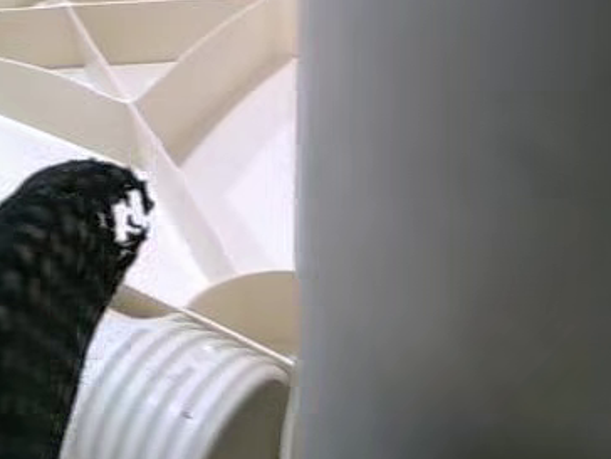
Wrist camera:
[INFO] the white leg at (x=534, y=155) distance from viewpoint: 4.7 centimeters
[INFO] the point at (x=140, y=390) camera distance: 14.2 centimeters
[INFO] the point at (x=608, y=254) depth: 5.2 centimeters
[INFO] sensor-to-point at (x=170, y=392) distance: 14.0 centimeters
